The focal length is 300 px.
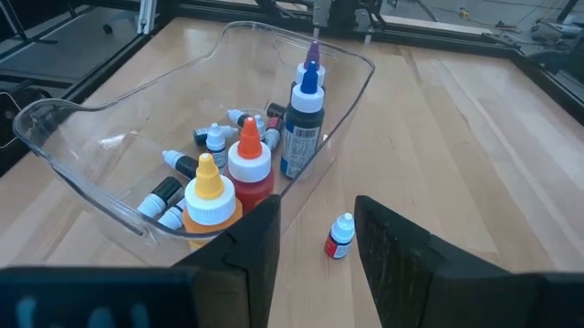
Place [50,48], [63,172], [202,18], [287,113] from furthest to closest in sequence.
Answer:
[50,48] > [202,18] > [287,113] > [63,172]

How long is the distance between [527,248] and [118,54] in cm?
58.3

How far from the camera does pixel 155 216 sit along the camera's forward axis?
243mm

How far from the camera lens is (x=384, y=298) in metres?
0.081

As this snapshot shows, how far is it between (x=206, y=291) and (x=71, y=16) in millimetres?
3422

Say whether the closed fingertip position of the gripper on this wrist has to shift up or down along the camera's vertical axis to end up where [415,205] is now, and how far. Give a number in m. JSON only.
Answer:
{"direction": "down", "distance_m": 0.024}

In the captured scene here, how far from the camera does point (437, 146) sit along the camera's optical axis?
1.221 ft

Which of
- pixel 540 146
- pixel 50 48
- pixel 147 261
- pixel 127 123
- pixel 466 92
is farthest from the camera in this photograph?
pixel 50 48

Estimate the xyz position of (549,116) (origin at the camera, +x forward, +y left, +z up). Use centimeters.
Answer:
(45.8, -40.3, 7.4)

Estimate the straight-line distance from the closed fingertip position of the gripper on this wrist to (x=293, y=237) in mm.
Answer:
153

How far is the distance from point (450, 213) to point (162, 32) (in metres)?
0.558

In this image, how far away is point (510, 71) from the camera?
572 millimetres

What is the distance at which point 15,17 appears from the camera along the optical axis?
204.0cm

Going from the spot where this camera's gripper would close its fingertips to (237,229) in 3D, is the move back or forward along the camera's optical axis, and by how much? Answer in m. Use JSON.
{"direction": "back", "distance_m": 0.034}

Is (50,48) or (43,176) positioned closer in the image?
(43,176)

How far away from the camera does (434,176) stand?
330 mm

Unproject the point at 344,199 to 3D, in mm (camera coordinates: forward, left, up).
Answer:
(292, -51, -36)

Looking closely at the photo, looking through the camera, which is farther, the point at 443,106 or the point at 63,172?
the point at 443,106

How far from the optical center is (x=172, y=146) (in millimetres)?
324

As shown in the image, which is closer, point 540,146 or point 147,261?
point 147,261

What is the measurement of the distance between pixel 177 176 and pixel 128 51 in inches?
11.92

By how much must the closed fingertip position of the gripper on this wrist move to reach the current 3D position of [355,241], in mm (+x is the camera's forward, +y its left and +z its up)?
(148, -44, -50)

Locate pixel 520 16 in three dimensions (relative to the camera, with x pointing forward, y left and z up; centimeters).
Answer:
(339.7, -264.7, 170.0)

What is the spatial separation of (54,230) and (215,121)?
0.630ft

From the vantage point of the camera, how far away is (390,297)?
7.8 centimetres

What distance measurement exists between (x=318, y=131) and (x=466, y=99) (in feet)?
1.091

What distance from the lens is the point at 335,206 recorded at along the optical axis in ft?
0.935
